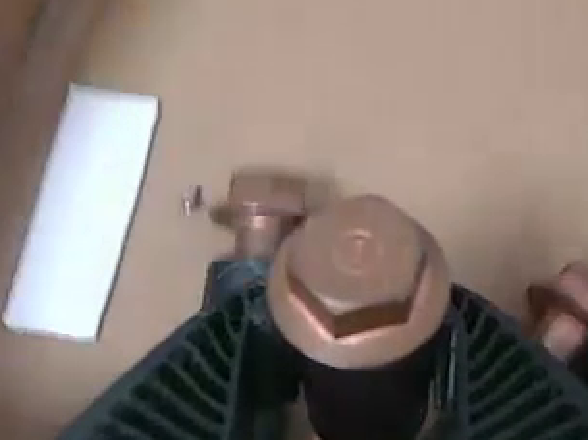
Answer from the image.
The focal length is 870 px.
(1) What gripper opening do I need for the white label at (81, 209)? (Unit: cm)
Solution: I'd say 2.0 cm.
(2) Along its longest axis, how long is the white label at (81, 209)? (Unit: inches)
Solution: Estimated 2.1 in.
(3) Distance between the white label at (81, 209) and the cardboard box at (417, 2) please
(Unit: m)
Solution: Roughly 0.089 m in a straight line.
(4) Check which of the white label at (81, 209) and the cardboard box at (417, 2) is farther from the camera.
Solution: The more distant is the cardboard box.
